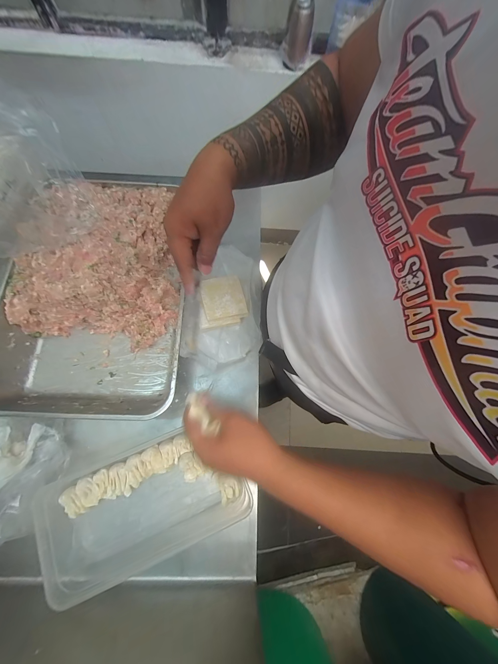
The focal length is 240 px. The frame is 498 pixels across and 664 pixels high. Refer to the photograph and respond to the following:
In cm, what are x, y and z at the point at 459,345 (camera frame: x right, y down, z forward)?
(12.8, 0.8, 14.5)

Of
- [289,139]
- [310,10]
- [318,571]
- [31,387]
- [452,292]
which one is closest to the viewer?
[452,292]

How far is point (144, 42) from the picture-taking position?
79.3 centimetres

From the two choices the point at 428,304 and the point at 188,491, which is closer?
the point at 428,304

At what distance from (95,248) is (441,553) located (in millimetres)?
639

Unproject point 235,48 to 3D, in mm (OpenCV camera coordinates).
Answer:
(-45, -914, 773)

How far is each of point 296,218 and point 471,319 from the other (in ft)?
2.85

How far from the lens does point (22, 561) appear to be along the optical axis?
0.40m

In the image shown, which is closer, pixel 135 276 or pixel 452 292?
pixel 452 292

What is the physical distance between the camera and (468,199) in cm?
14.2

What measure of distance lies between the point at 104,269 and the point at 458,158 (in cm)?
52.3

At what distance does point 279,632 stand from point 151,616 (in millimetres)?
625

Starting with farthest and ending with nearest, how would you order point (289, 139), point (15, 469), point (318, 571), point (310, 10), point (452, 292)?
point (318, 571), point (310, 10), point (15, 469), point (289, 139), point (452, 292)

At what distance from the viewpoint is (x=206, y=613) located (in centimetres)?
34.2

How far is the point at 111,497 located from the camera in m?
0.41

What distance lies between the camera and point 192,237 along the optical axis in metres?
0.30

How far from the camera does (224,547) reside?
16.38 inches

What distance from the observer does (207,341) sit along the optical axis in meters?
0.50

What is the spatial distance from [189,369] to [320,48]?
1.06m

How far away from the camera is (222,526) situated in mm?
374

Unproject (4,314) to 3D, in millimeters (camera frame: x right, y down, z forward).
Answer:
(-441, -31, 432)

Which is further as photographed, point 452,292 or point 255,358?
point 255,358

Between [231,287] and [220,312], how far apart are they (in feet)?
0.21
